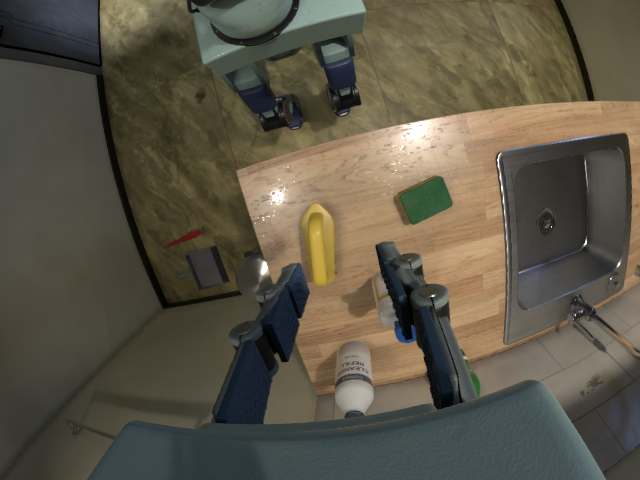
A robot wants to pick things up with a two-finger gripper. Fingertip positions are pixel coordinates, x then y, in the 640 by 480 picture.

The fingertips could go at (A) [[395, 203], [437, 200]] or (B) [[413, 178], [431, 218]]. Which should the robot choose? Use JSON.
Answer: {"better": "B", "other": "finger_hits_object"}

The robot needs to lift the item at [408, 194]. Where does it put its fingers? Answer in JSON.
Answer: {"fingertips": [[414, 178], [431, 217]]}

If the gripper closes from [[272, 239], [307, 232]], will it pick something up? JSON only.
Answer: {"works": false, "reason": "finger_hits_object"}

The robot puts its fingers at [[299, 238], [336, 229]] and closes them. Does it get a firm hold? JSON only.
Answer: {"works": true}

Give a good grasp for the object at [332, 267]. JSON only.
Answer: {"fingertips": [[300, 245], [337, 248]]}

